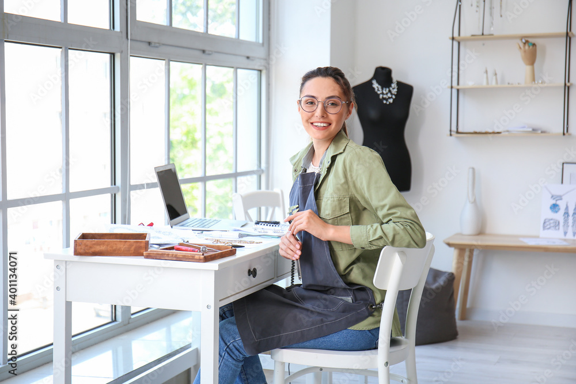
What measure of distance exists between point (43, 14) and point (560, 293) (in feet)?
11.1

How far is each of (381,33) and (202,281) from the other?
2.97 metres

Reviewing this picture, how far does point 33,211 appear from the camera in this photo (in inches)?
81.7

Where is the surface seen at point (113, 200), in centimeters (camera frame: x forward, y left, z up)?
(247, 74, -3)

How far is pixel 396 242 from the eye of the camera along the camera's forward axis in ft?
5.12

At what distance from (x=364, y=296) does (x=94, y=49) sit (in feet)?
4.73

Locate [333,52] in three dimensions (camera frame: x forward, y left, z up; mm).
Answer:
(3678, -288, 881)

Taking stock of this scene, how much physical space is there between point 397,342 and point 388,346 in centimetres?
14

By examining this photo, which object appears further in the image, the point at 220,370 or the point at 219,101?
the point at 219,101

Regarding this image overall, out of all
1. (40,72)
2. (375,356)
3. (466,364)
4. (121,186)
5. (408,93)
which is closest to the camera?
(375,356)

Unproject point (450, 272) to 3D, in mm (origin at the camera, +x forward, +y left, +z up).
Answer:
(3490, -972, -482)

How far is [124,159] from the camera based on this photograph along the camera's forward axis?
249 centimetres

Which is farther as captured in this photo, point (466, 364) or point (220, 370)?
point (466, 364)

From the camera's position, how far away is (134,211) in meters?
2.59

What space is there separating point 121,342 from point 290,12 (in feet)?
7.40

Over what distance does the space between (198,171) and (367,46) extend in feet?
5.59

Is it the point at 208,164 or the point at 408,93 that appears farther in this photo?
the point at 408,93

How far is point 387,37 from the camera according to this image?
4.03 m

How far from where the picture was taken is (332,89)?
1.80m

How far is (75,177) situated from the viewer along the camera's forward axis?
89.7 inches

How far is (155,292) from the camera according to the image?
158 cm

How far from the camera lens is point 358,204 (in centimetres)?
171

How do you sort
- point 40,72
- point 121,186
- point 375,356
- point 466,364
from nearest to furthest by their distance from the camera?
point 375,356, point 40,72, point 121,186, point 466,364
